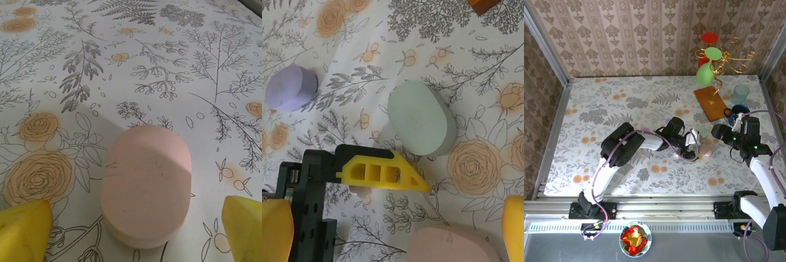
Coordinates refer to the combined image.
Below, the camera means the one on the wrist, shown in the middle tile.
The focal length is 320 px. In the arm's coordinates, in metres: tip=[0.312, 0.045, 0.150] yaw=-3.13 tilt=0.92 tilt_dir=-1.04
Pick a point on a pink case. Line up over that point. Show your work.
Pink case: at (452, 255)
Where the gripper would land: (512, 203)
Error right in the image ~ -0.033 m
Error up in the image ~ -0.029 m
Image right, in the arm's axes = (cos(yaw), sin(yaw)) = (cos(-3.13), sin(-3.13)) = (-1.000, -0.012)
Image up, in the arm's axes = (-sin(yaw), cos(yaw)) = (0.012, -1.000)
Move = error right * image right + error up * image up = -0.033 * (-1.000, -0.012) + (-0.029) * (0.012, -1.000) = (0.033, 0.029) m
Target = tip + move = (0.312, 0.045) + (0.033, 0.029) = (0.345, 0.074) m
Distance to move = sqrt(0.033**2 + 0.029**2) = 0.044 m
Lined up before moving (within 0.02 m)? 0.044 >= 0.02, so no
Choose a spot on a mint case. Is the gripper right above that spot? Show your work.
Mint case: at (420, 116)
Where the gripper would land: (512, 203)
Error right in the image ~ -0.049 m
Error up in the image ~ 0.061 m
Image right, in the arm's axes = (cos(yaw), sin(yaw)) = (cos(-3.13), sin(-3.13)) = (-1.000, -0.012)
Image up, in the arm's axes = (-sin(yaw), cos(yaw)) = (0.012, -1.000)
Move = error right * image right + error up * image up = -0.049 * (-1.000, -0.012) + 0.061 * (0.012, -1.000) = (0.050, -0.060) m
Target = tip + move = (0.312, 0.045) + (0.050, -0.060) = (0.362, -0.015) m
Distance to move = sqrt(0.050**2 + (-0.060)**2) = 0.078 m
Lined up (within 0.02 m)? 0.078 >= 0.02, so no
